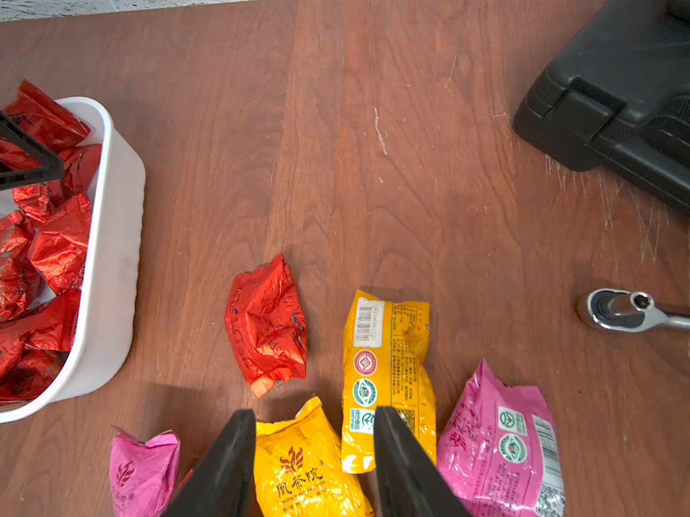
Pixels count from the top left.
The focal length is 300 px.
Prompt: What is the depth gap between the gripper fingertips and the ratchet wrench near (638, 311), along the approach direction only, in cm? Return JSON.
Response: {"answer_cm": 8.4}

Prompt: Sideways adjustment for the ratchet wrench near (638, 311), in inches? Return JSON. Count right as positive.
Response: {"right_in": 7.5}

